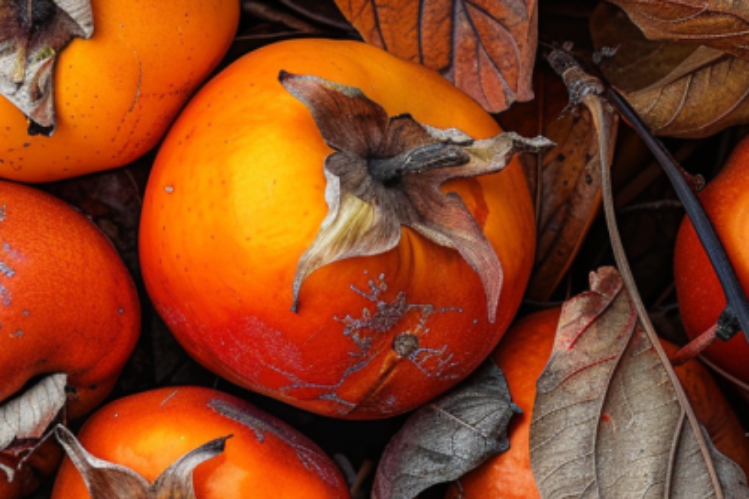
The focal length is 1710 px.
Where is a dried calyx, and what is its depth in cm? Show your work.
Location: (397, 182)
Edges: (279, 83), (502, 266)
Size in the image = sqrt((502 - 279)**2 + (266 - 83)**2) = 288 px
Actual size ~ 5.3 cm
Distance from the camera = focal length * actual size / size in the image = 1710 * 5.3 / 288 = 31.5 cm
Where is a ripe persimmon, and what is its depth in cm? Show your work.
Location: (322, 265)
Edges: (153, 169), (524, 287)
Size in the image = sqrt((524 - 153)**2 + (287 - 169)**2) = 389 px
Actual size ~ 7.3 cm
Distance from the camera = focal length * actual size / size in the image = 1710 * 7.3 / 389 = 32.1 cm
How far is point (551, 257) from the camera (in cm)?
36.7
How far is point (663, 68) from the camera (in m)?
0.354
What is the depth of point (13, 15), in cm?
32.4
